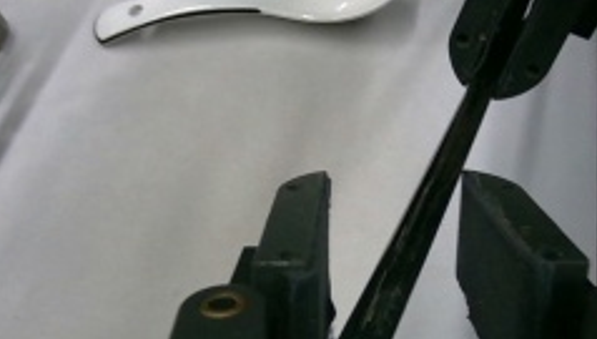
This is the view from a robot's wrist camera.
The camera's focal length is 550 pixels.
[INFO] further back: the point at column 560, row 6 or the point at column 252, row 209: the point at column 252, row 209
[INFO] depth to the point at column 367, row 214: 7.9 in
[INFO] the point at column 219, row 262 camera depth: 7.6 in
